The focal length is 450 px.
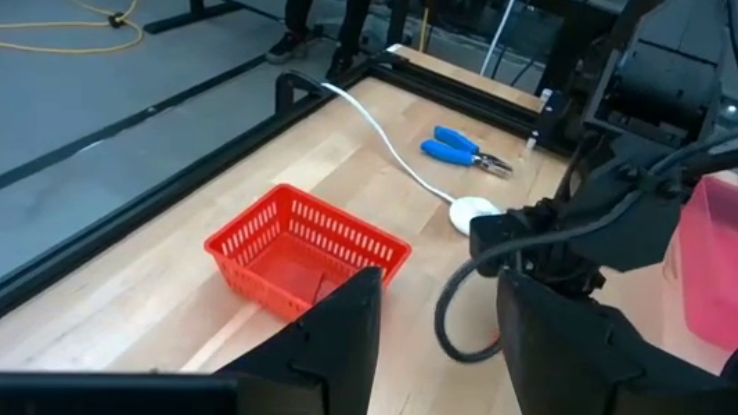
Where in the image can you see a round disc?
(472, 215)

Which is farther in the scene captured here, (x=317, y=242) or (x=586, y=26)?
(x=586, y=26)

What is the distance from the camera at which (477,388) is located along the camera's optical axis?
39.3cm

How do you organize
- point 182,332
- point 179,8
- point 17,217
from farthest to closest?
point 179,8
point 17,217
point 182,332

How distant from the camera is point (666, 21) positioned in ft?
0.97

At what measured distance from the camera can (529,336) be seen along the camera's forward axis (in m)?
0.08

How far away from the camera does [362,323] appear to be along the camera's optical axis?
77mm

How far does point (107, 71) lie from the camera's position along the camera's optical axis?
2456mm

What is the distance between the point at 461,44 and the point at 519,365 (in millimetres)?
3568

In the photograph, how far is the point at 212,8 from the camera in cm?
329.7

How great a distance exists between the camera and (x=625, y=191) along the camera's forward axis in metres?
0.27

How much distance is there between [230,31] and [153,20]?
0.48 meters

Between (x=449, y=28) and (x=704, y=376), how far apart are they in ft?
11.88

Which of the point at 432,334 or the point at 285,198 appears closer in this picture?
the point at 432,334

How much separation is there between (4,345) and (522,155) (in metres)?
0.66

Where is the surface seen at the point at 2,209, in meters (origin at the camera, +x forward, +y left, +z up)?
(1.657, 1.299, -0.008)

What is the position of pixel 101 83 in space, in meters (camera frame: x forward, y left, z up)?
(2.359, 1.361, 0.633)

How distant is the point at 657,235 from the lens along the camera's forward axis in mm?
260
